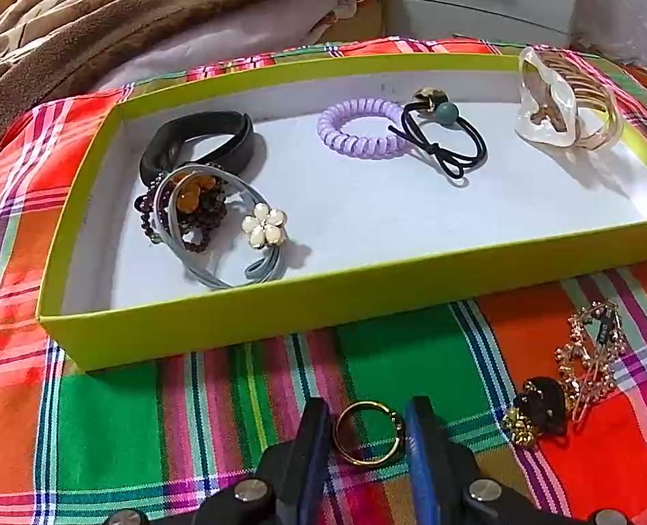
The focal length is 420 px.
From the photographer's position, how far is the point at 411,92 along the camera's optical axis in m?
0.23

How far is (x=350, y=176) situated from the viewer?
192 mm

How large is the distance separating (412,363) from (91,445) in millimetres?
114

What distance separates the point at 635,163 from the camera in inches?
6.95

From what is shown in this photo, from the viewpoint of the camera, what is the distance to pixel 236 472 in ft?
0.37

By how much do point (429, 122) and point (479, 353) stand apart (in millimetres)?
143

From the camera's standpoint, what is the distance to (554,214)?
0.17 metres

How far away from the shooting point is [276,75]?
8.52 inches

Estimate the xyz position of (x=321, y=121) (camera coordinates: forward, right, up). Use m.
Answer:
(0.212, -0.002, 0.074)

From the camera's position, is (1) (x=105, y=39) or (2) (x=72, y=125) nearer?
(2) (x=72, y=125)

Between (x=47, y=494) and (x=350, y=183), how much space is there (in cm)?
17.7

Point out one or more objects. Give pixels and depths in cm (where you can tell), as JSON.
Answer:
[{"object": "yellow-green box", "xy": [372, 304], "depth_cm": 13.4}, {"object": "black band", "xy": [208, 141]}, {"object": "gold rhinestone clip", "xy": [587, 359], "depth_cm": 12.7}, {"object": "black bead tie", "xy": [444, 134]}, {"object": "thin gold ring", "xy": [365, 461]}, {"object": "plaid cloth", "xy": [133, 400], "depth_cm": 12.9}]

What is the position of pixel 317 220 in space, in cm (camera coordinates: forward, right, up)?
(17.4, -0.3, 1.8)

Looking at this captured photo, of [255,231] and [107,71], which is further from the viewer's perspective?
[107,71]

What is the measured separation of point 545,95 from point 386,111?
92 mm

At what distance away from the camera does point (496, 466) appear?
4.19 inches

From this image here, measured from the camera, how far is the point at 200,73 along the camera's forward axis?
11.23 inches

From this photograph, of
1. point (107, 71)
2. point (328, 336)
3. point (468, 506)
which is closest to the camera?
point (468, 506)
